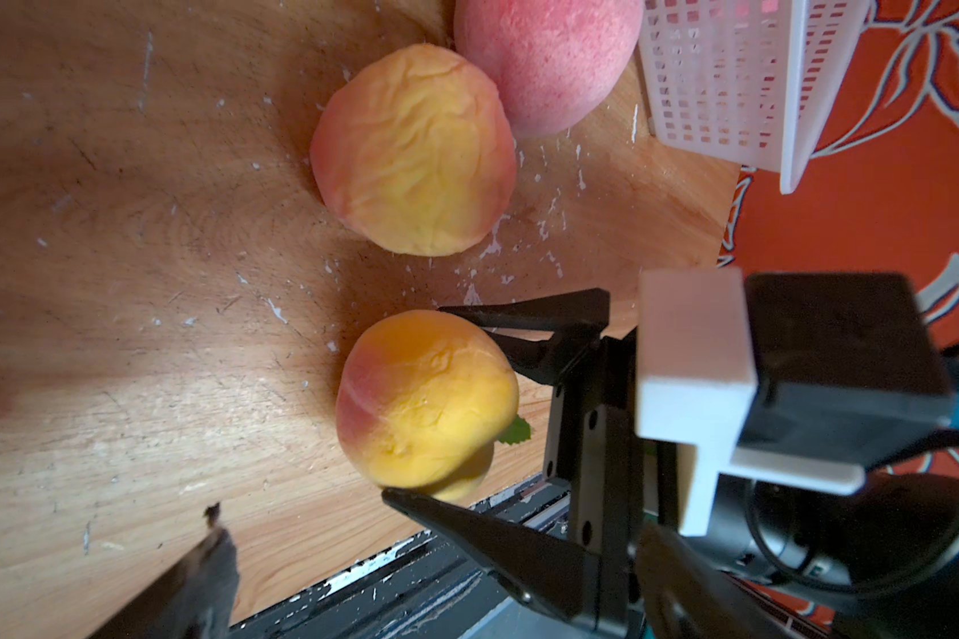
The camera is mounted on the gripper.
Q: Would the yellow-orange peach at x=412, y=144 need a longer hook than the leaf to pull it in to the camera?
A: No
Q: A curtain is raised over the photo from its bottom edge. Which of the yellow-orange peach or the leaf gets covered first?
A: The leaf
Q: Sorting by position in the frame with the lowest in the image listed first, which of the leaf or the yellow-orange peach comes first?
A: The leaf
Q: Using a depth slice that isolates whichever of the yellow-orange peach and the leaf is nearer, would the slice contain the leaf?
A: No
